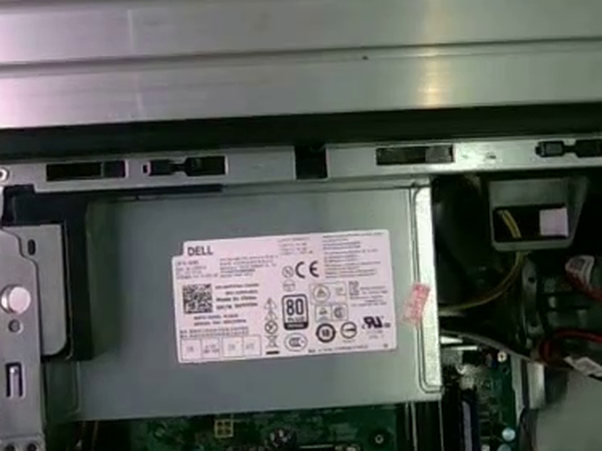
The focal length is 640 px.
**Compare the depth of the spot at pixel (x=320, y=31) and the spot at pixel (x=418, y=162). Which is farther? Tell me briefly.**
the spot at pixel (x=320, y=31)

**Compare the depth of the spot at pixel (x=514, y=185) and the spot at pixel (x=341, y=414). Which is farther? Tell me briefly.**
the spot at pixel (x=341, y=414)

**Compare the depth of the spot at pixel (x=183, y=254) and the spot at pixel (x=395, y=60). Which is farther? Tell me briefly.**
the spot at pixel (x=395, y=60)

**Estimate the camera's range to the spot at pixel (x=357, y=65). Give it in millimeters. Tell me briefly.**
Looks like 394 millimetres.

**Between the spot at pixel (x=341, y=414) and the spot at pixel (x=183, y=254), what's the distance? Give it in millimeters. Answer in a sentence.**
My estimate is 191 millimetres.

